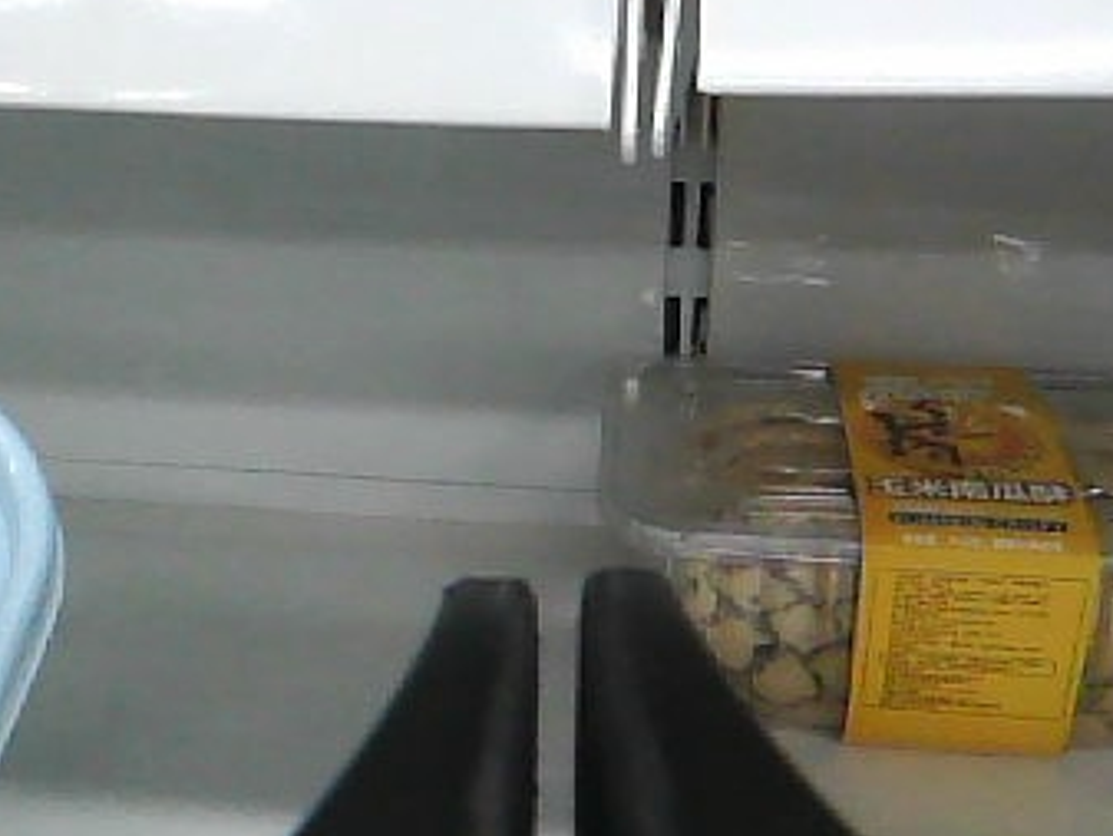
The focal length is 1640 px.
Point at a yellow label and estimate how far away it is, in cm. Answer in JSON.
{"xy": [979, 596], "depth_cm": 51.8}
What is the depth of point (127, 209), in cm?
68.7
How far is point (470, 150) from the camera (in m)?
0.658
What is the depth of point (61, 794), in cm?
54.3
